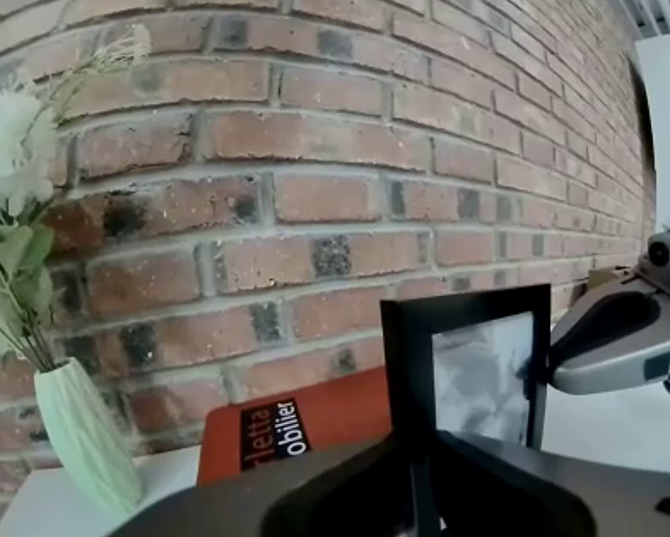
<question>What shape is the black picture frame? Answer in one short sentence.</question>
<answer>The picture frame is rectangular.</answer>
<question>What's the camera depth reading for the brick wall near 293,82?</question>
<answer>0.243 m</answer>
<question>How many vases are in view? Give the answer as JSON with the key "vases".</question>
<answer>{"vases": 1}</answer>
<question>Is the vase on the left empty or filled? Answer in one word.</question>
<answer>Filled</answer>
